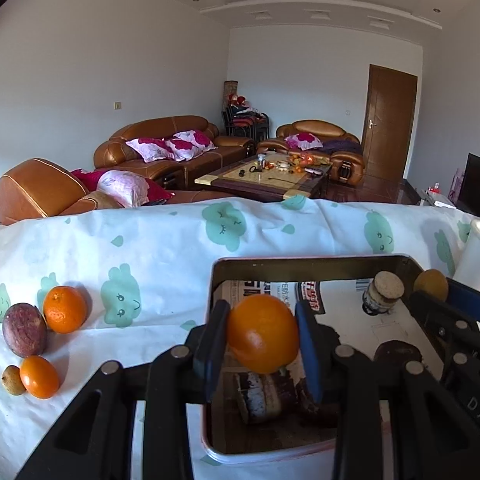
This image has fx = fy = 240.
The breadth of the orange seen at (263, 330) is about 0.03 m.
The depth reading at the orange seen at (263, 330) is 0.10 m.
